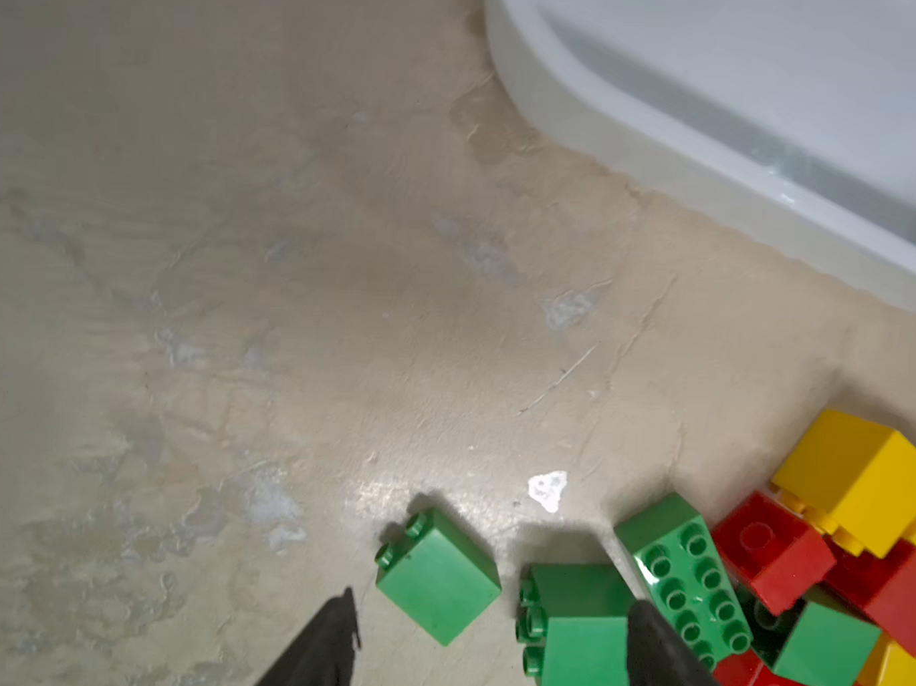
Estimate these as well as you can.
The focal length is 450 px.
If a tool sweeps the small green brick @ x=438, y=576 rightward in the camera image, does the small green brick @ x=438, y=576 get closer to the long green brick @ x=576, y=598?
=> yes
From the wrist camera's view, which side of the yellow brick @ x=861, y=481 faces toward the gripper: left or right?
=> left
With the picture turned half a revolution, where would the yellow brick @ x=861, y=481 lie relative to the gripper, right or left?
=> left
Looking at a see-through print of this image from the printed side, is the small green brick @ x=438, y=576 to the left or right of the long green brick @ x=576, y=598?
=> left
